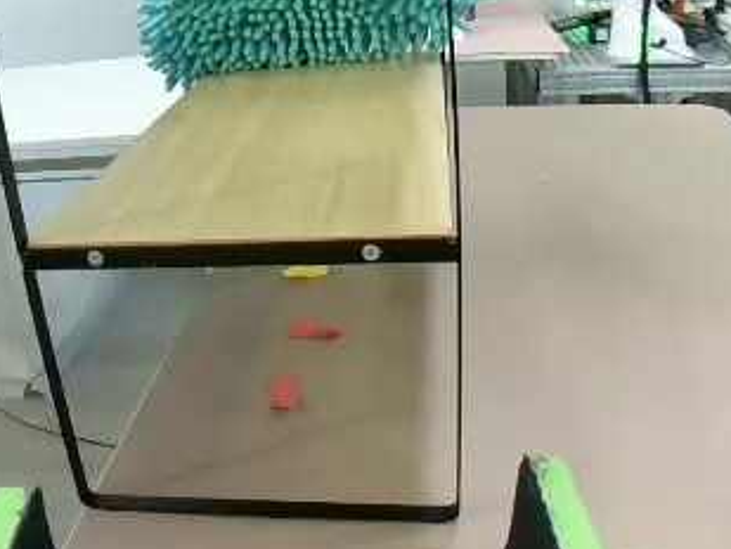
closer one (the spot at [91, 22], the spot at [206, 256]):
the spot at [206, 256]
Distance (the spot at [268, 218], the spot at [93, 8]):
2513 mm
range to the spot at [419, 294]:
654 mm
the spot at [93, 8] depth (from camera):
2601 mm
